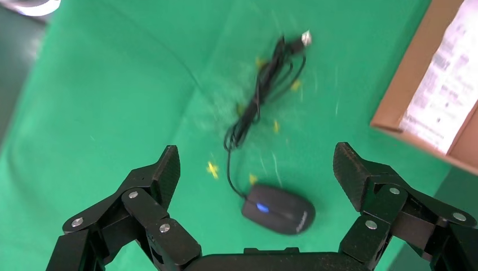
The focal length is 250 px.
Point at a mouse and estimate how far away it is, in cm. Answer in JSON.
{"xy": [276, 208], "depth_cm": 32.6}
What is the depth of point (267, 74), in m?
0.291
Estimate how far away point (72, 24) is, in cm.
23.5
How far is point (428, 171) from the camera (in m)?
0.404
